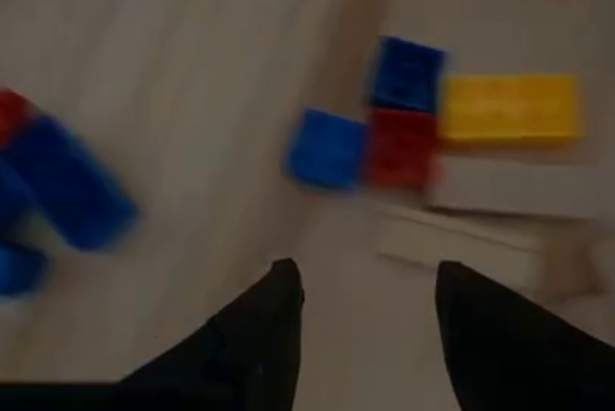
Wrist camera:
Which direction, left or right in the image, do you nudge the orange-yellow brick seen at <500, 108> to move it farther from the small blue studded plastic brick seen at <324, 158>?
right
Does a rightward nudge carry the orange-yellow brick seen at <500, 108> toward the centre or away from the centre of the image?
away from the centre
